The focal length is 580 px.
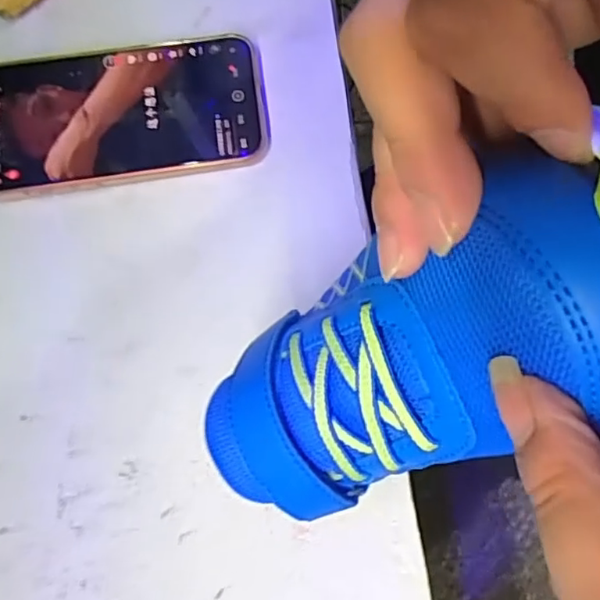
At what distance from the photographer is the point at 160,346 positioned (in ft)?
1.075

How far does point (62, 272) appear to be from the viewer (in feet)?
1.098

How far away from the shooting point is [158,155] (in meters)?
0.326

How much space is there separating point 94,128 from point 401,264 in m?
0.249

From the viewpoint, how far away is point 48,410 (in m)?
0.326

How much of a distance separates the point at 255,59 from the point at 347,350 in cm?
22.9

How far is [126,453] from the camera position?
32.0 centimetres

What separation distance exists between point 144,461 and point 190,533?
1.71 inches

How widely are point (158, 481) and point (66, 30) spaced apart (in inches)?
10.40

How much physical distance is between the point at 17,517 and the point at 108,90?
0.759 ft

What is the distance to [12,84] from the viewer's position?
335mm

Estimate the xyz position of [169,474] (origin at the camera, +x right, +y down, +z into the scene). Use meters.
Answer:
(-0.066, 0.089, 0.319)

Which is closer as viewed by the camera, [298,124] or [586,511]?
[586,511]

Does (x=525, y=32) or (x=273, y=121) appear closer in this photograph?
(x=525, y=32)

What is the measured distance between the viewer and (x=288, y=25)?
1.123 feet

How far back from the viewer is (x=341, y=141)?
0.324m

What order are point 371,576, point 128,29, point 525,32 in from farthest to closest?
point 128,29
point 371,576
point 525,32

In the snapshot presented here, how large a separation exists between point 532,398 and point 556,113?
0.058 m

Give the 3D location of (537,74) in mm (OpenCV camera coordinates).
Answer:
(45, -43, 102)

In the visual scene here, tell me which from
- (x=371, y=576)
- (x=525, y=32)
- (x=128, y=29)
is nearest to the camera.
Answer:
(x=525, y=32)

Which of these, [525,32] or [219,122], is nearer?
[525,32]

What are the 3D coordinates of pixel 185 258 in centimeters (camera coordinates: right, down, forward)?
(-6.4, -2.4, 33.3)

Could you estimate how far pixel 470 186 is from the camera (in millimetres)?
119
